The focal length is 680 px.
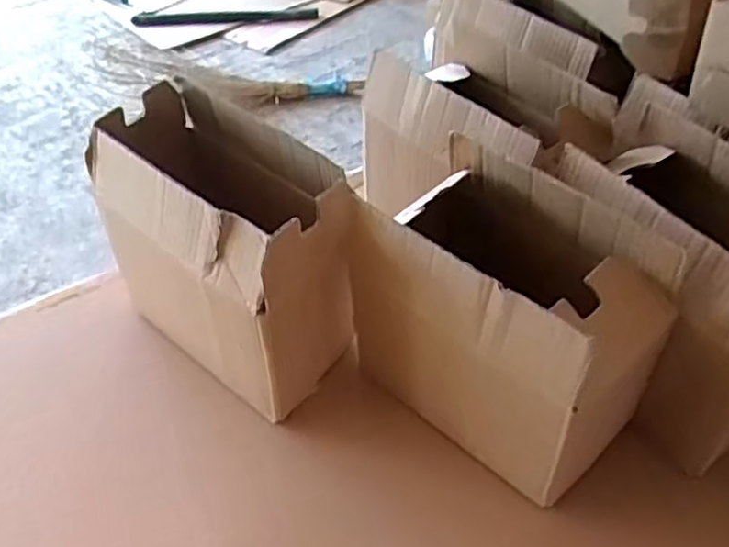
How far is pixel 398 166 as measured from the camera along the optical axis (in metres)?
0.733

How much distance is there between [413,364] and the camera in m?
0.612

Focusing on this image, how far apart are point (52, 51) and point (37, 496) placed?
2.441 m

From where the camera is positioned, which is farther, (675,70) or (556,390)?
(675,70)

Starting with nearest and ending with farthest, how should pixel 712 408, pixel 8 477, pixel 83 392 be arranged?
1. pixel 712 408
2. pixel 8 477
3. pixel 83 392

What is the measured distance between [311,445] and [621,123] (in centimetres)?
44.6

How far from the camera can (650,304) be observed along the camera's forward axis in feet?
1.732

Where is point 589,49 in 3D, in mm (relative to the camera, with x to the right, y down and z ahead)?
(231, -230, 700)

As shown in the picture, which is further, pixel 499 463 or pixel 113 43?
pixel 113 43

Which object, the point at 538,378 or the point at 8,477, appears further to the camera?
the point at 8,477

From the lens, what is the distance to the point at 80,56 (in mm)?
2568

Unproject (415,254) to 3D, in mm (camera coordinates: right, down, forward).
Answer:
(38, -14, 512)

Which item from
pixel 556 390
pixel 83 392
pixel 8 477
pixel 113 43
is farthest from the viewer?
pixel 113 43

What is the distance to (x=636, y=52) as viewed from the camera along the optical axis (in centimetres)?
64.3

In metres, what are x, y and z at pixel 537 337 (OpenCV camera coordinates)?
(0.117, 0.043, 0.461)

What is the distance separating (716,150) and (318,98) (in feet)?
6.634

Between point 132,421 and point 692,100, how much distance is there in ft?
1.944

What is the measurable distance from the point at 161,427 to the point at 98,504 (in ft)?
0.274

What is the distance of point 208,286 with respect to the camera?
55.8 centimetres

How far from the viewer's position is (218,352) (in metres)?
0.625

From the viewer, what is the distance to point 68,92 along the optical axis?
7.984ft

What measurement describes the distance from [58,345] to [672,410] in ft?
1.954

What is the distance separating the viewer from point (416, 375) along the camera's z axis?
623 mm
